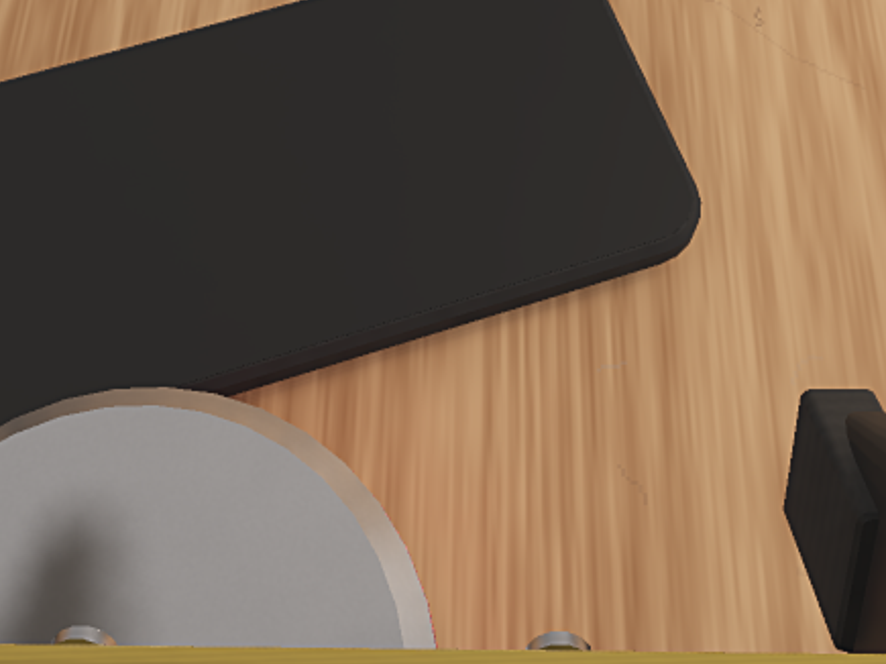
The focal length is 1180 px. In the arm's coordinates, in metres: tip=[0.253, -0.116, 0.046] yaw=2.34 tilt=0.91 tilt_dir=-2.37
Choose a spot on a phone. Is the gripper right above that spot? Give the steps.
Phone: at (255, 192)
Going straight down, the gripper lands at: (403, 550)
Gap right in the image ≈ -0.028 m
Gap up in the image ≈ 0.062 m
Image right, in the arm's axes = (cos(yaw), sin(yaw)) = (cos(2.34), sin(2.34)) = (-0.696, 0.718)
Image up, in the arm's axes = (-sin(yaw), cos(yaw)) = (-0.718, -0.696)
Move = gap right * image right + gap up * image up = -0.028 * (-0.696, 0.718) + 0.062 * (-0.718, -0.696) = (-0.025, -0.063) m
Goal = tip + move = (0.253, -0.116) + (-0.025, -0.063) = (0.228, -0.179) m
Length of the move = sqrt((-0.025)^2 + (-0.063)^2) = 0.068 m
Lined up (within 0.02 m)? 0.068 >= 0.02, so no
